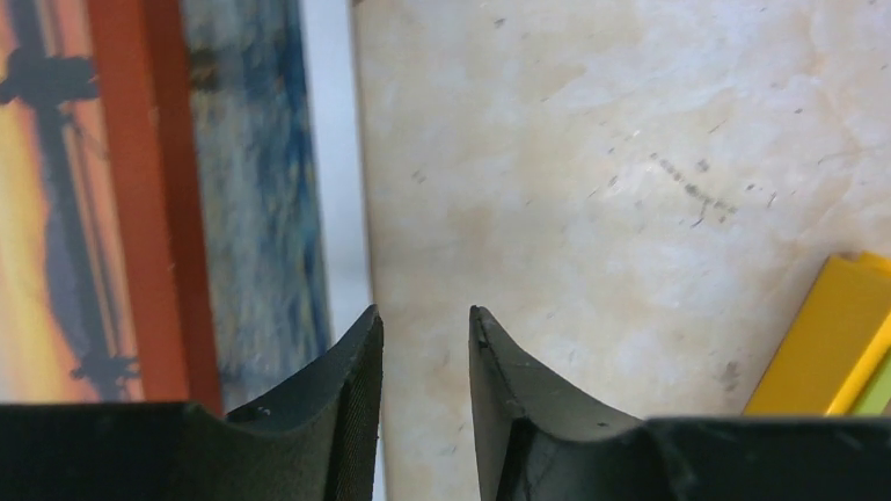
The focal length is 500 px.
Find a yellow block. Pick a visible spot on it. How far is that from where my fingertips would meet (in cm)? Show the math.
Where the fingertips would meet: at (427, 320), depth ≈ 14.9 cm
Yellow block: at (851, 324), depth ≈ 14.1 cm
Forward = object depth - fingertip depth = 14.1 - 14.9 = -0.8 cm
Right of the fingertips ≈ 12.0 cm
Down from the fingertips ≈ 0.0 cm
Total distance = sqrt(forward^2 + right^2 + down^2) = sqrt((-0.8)^2 + 12.0^2 + 0.0^2) = 12.0 cm
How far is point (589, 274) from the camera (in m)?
0.173
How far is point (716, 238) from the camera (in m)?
0.162
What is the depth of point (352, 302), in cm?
18.9
